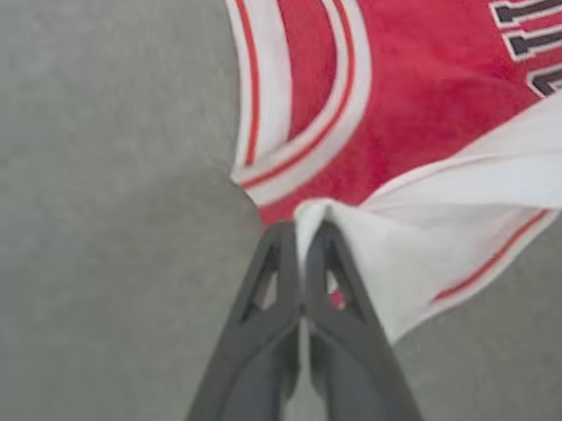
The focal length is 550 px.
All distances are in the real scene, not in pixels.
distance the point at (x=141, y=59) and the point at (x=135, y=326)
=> 0.112 m or so.
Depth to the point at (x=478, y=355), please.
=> Approximately 0.221 m.
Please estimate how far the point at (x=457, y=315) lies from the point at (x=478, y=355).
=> Roughly 0.017 m in a straight line.
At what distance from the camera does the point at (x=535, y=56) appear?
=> About 0.241 m from the camera.
